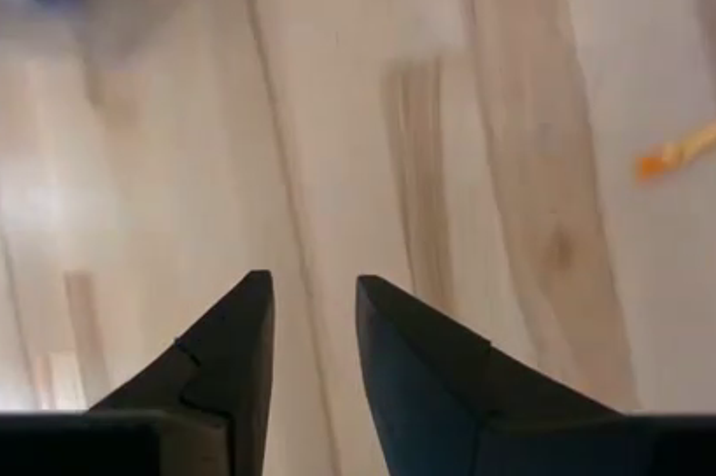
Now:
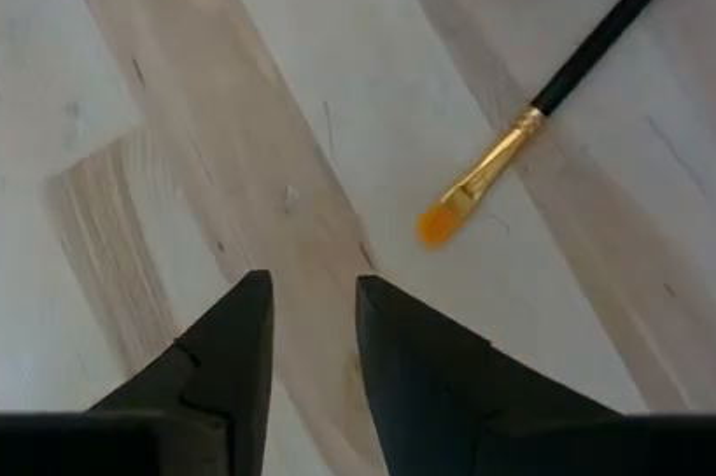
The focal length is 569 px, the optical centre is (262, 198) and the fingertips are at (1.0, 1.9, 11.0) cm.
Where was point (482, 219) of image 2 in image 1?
[687, 173]
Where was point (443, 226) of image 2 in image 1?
[655, 171]
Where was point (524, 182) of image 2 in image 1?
out of view
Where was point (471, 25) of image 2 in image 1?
out of view
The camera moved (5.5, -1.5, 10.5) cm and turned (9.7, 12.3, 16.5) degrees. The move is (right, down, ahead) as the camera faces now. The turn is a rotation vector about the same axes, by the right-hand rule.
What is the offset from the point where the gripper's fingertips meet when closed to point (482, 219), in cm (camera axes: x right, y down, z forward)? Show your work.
Same point in image 1: (687, 173)
Lens distortion: small
With the camera's turn undone = (687, 173) rotated by (-9.7, -12.3, -16.5) degrees = (511, 177)
Parallax in y = 177 − 219 = -42 px
Pixels from centre = 177 − 198 = -21 px
Depth = (focal length × move down − pixels from centre × move ahead) ÷ parallax = (569 × (-1.5) − (-21) × 10.5) ÷ (-42) = (-853.5 − (-220.5)) ÷ (-42) = -633 ÷ (-42) = 15.1 cm
Right of the camera = (x − centre x) × depth ÷ focal length = (482 − 262) × 15.1 ÷ 569 = 5.8 cm
Down from the camera = (y − centre y) × depth ÷ focal length = (219 − 198) × 15.1 ÷ 569 = 0.6 cm
Offset = (right, down, depth) − fingertips = (5.8, 0.6, 15.1) − (1.0, 1.9, 11.0) = (4.8, -1.3, 4.1) cm
Would the fingertips close on that exact spot? no
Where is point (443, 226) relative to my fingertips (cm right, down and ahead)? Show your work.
Same point in image 1: (655, 171)
Lens distortion: too large to triangulate
Estimated depth ≈ 16.0 cm
Right of the camera = (x − centre x) × depth ÷ focal length = (443 − 262) × 16.0 ÷ 569 = 5.1 cm
Down from the camera = (y − centre y) × depth ÷ focal length = (226 − 198) × 16.0 ÷ 569 = 0.8 cm
Offset = (right, down, depth) − fingertips = (5.1, 0.8, 16.0) − (1.0, 1.9, 11.0) = (4.1, -1.1, 5.0) cm
Would the fingertips close on that exact spot? no
